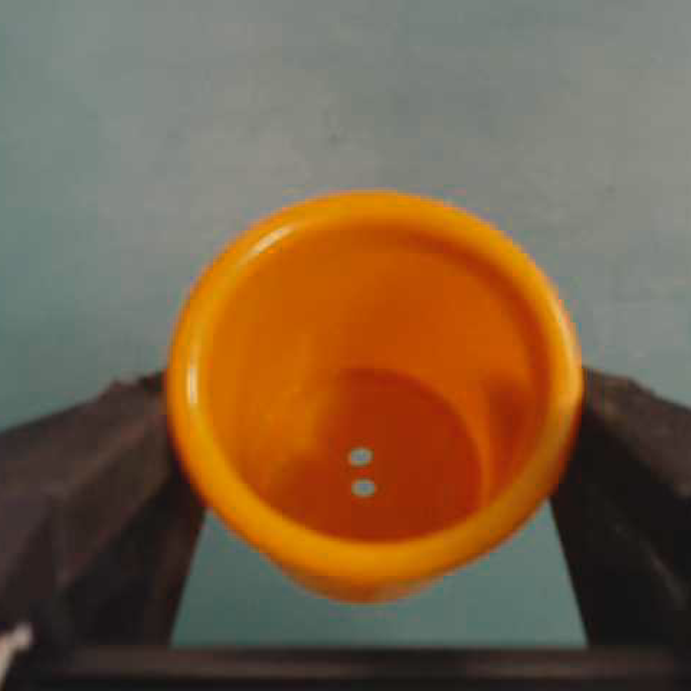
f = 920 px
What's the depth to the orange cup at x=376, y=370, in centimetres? The depth is 16.2cm.
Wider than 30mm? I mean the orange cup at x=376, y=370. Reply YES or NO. YES
